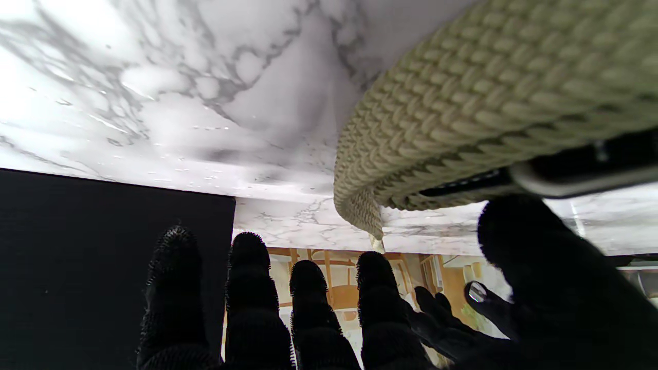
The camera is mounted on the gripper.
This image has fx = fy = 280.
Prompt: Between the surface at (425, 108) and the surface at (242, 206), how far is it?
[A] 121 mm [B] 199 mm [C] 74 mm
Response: [B] 199 mm

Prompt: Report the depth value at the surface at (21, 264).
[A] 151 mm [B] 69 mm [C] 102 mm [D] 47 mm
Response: [A] 151 mm

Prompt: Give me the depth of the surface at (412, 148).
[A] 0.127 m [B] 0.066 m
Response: [B] 0.066 m

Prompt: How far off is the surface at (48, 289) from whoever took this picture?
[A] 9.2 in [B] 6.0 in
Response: [B] 6.0 in

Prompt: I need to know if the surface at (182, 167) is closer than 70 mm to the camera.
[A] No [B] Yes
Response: [A] No

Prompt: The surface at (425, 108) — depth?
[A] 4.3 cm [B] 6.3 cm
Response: [B] 6.3 cm

